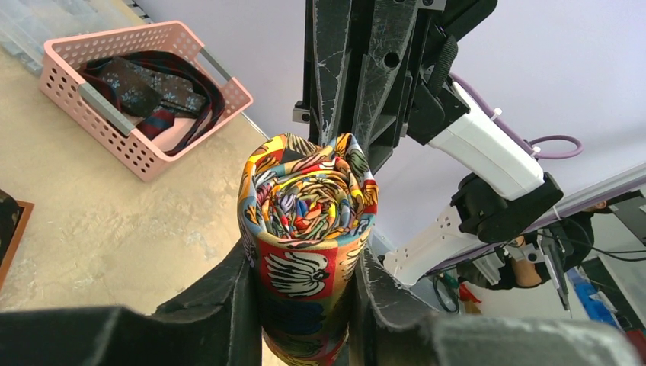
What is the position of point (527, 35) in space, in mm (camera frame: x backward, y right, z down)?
(-612, 377, -280)

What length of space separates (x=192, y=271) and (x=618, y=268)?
8.821 ft

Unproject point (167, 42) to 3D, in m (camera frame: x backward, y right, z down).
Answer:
(-0.645, -0.317, -0.280)

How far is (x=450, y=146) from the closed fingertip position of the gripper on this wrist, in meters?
0.265

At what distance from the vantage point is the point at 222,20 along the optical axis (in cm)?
73.0

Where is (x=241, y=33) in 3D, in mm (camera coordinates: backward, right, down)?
(-737, -194, -340)

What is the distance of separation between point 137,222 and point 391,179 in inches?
23.98

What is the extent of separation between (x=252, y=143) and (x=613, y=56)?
732 mm

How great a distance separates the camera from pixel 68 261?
15.15 inches

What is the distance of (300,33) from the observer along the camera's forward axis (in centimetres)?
71.4

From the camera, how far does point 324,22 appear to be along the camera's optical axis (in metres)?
0.171

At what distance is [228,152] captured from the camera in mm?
683

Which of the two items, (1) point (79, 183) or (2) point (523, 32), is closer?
(1) point (79, 183)

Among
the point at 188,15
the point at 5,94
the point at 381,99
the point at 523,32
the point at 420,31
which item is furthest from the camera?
the point at 188,15

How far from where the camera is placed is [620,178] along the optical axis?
71.8cm

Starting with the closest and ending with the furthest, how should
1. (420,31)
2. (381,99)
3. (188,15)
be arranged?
1. (381,99)
2. (420,31)
3. (188,15)

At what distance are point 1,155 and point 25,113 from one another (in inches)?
2.87

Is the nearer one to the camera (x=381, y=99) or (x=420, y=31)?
(x=381, y=99)

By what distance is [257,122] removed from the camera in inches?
33.68

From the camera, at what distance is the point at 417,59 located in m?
0.199

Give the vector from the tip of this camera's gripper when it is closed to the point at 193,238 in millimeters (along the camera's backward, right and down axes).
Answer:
(-375, -206, 62)

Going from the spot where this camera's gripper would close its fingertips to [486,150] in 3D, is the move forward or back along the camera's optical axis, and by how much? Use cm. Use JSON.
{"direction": "forward", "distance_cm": 21.9}

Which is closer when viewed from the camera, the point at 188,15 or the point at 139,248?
the point at 139,248

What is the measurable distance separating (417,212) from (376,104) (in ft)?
2.633

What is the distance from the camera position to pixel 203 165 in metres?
0.612

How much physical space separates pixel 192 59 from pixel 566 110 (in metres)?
0.777

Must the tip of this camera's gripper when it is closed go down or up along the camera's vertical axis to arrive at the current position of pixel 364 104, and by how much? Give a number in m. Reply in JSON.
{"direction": "up", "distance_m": 0.065}
